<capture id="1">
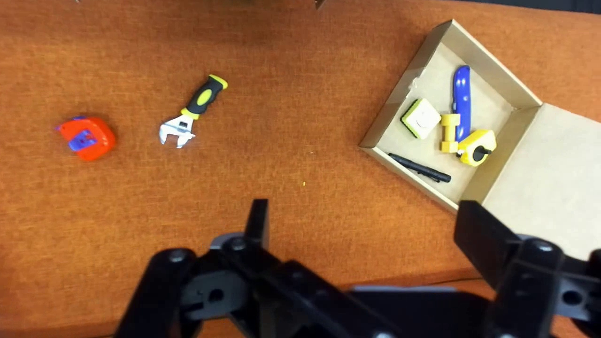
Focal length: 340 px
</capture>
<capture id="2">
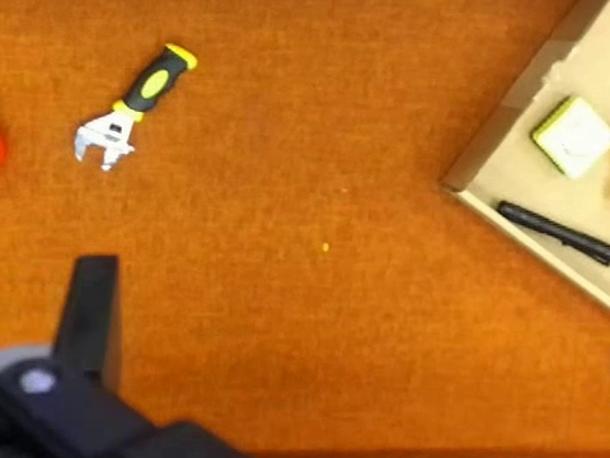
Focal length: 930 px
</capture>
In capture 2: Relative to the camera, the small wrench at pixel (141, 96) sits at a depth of 75 cm.
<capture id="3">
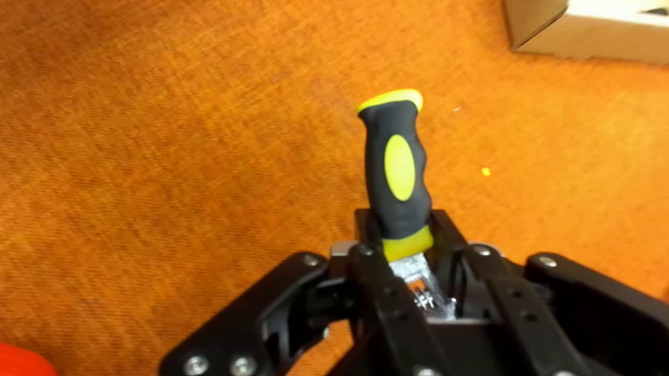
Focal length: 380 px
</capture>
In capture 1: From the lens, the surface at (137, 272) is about 52 cm away.
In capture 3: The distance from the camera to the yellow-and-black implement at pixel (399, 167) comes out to 16 cm.
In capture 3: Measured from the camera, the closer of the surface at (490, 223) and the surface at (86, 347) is the surface at (86, 347).
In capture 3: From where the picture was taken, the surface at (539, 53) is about 34 cm away.
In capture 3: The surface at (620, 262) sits 33 cm from the camera.
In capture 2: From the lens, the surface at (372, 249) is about 85 cm away.
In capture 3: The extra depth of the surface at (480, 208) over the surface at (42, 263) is 9 cm.
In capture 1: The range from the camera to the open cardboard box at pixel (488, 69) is 61 cm.
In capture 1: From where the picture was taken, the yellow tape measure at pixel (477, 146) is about 62 cm away.
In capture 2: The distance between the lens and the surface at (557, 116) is 83 cm.
